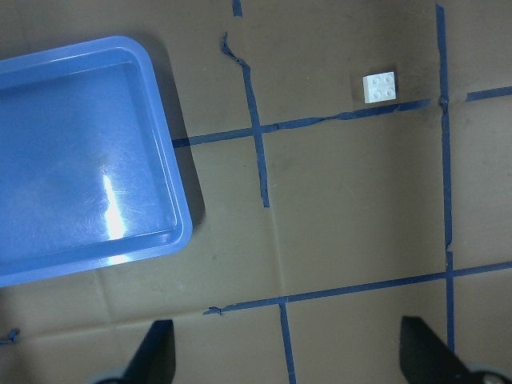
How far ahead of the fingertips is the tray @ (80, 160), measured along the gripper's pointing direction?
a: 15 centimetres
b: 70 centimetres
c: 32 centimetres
c
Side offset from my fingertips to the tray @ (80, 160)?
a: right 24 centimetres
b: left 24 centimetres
b
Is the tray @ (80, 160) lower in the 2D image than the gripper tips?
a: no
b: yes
a
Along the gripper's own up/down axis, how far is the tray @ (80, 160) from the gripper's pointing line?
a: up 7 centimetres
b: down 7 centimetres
a
